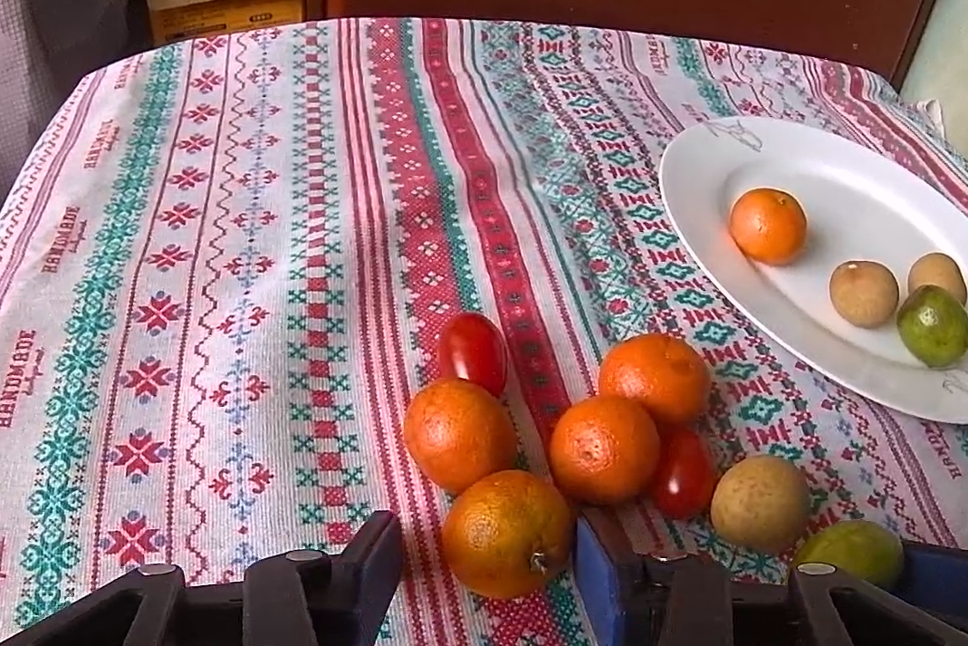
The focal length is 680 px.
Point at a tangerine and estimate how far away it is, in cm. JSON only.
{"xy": [457, 431], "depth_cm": 16.4}
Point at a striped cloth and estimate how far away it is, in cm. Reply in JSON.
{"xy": [226, 264], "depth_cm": 22.7}
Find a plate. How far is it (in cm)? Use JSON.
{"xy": [865, 206], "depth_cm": 30.9}
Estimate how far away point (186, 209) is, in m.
0.249
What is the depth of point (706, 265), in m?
0.238
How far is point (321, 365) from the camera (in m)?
0.204
